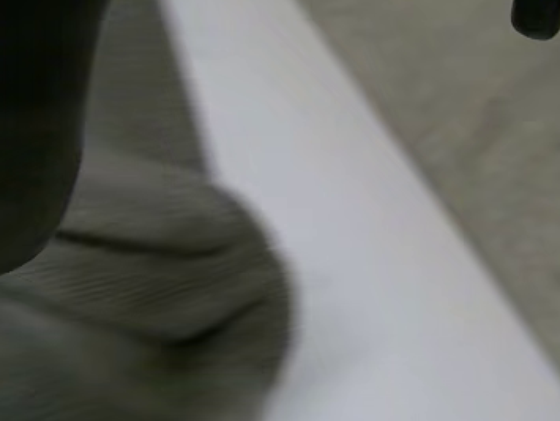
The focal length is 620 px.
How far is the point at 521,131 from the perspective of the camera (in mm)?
625

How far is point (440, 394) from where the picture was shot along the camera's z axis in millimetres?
458

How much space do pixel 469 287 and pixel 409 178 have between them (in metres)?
0.14

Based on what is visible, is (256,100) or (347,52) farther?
(347,52)

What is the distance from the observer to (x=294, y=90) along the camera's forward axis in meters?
0.61

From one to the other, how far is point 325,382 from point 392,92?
1.380ft

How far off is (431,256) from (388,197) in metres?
0.07

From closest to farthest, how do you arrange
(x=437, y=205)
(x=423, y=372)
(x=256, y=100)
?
(x=423, y=372)
(x=256, y=100)
(x=437, y=205)

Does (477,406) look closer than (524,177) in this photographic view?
Yes

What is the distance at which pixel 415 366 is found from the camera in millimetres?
458

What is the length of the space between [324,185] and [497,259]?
0.24 metres

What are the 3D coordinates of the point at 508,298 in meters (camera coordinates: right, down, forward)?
(0.245, 0.095, 0.644)

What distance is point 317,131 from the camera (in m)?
0.59

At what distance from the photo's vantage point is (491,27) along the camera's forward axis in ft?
2.09

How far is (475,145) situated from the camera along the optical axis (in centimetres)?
65.8

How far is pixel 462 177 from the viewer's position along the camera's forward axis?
0.67 meters

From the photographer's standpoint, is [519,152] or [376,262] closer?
[376,262]

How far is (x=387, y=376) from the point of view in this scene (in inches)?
16.97

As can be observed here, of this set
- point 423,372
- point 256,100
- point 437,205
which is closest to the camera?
point 423,372

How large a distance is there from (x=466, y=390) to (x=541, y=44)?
357 millimetres

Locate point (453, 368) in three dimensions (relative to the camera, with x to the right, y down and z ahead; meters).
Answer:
(0.140, 0.127, 0.490)

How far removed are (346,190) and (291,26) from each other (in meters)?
0.26

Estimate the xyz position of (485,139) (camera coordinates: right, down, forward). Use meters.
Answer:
(0.222, -0.077, 0.651)
